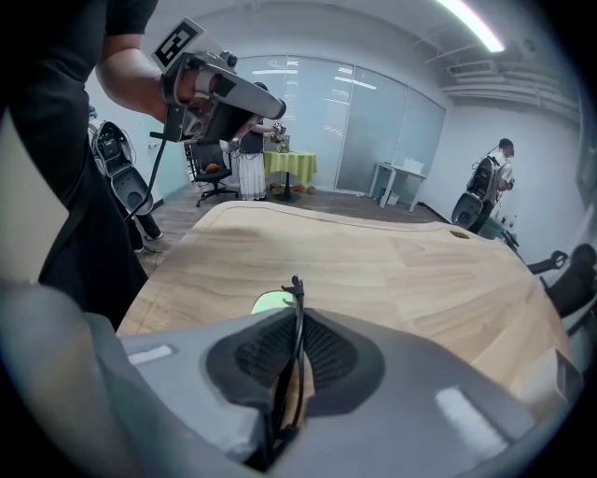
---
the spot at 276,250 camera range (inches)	7.6
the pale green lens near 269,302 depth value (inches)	5.4
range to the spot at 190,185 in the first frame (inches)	107.2
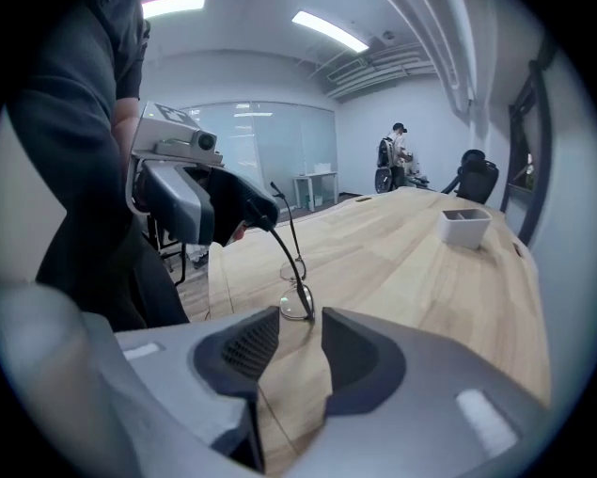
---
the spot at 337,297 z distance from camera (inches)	7.9
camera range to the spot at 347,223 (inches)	17.0
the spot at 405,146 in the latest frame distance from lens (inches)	88.2
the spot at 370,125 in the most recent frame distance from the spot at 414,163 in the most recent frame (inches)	55.2
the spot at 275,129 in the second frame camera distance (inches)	103.1
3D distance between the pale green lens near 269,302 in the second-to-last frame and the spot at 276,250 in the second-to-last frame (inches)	2.9
